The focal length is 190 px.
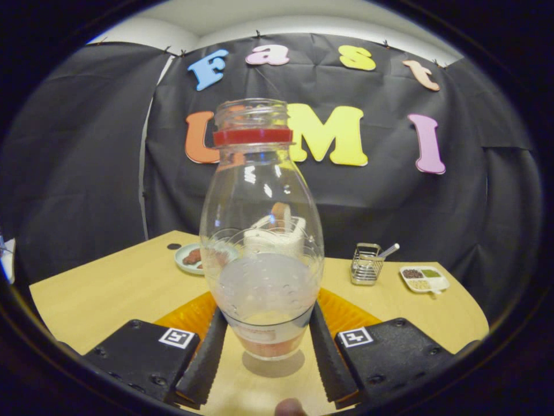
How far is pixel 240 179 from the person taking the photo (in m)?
0.076

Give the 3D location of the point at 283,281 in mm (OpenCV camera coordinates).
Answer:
(3, 38, 81)

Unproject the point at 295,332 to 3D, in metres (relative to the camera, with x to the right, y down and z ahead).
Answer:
(0.013, 0.091, 0.095)

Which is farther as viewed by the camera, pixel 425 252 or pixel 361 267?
pixel 425 252

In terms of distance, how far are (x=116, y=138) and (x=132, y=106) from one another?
267 mm

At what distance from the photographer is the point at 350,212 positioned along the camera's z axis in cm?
64.0

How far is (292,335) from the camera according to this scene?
96mm

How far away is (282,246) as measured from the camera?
78 millimetres

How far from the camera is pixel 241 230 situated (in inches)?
3.01

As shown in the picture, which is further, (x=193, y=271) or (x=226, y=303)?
(x=193, y=271)

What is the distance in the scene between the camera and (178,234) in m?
0.743

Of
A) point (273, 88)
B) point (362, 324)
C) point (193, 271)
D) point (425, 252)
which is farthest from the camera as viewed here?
point (273, 88)

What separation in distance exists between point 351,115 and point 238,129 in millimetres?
742

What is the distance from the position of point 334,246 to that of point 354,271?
0.231 metres

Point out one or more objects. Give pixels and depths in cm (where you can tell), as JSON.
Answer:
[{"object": "wire basket", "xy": [366, 264]}, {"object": "plate", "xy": [182, 255], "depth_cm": 51.1}, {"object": "table", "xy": [123, 289], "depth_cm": 31.2}, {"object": "bottle", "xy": [261, 231], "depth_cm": 7.6}, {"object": "divided dish", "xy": [425, 279]}]

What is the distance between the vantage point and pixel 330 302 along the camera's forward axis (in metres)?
0.108

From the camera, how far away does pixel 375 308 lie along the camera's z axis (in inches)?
11.97

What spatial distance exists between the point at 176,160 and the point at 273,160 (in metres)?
0.959
